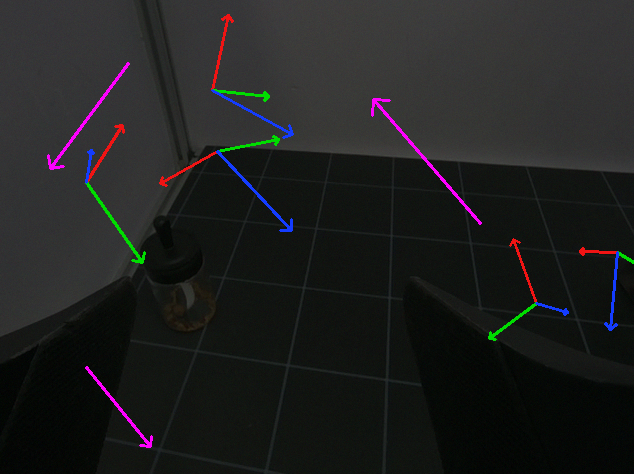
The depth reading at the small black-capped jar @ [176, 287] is 451 millimetres.
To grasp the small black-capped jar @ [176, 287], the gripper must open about 60 millimetres.
